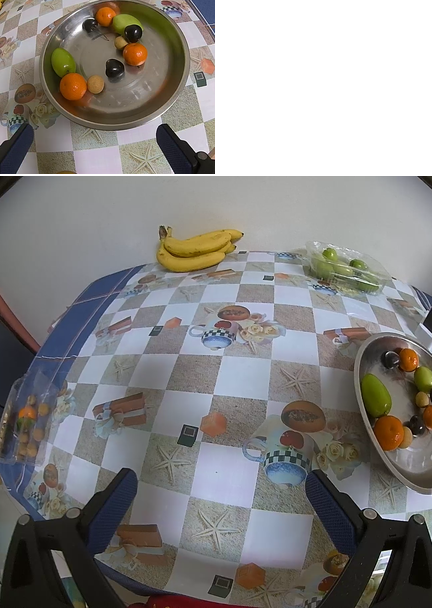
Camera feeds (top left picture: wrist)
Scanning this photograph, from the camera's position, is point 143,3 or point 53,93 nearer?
point 53,93

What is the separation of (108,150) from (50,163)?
93 millimetres

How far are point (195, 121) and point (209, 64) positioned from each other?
0.337ft

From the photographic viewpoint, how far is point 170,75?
20.7 cm

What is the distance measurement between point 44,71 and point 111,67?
10.5 cm

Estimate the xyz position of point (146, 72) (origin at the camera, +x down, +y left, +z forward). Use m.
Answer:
(-0.023, -0.062, 0.221)

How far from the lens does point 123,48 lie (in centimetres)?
22.5

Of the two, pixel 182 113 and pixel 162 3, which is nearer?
pixel 182 113

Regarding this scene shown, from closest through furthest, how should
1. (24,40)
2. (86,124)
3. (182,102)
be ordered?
(86,124) < (182,102) < (24,40)

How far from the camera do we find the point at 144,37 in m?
0.241

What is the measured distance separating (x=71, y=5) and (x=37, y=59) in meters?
0.156

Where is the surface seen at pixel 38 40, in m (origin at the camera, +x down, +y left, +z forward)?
(-0.104, 0.150, 0.280)

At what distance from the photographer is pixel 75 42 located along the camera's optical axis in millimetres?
258

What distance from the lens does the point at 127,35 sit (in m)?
0.207

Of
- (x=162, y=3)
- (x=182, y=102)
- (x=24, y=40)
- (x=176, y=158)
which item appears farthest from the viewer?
(x=24, y=40)

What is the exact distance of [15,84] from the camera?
0.825ft

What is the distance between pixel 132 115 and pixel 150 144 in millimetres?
49

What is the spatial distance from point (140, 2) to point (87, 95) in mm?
191

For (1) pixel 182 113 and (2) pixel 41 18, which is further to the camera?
(2) pixel 41 18

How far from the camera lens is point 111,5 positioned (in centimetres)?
24.9

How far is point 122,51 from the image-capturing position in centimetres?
21.8

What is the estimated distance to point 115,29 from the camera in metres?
0.232

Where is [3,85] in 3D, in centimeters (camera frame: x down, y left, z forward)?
(-0.2, 22.5, 25.7)
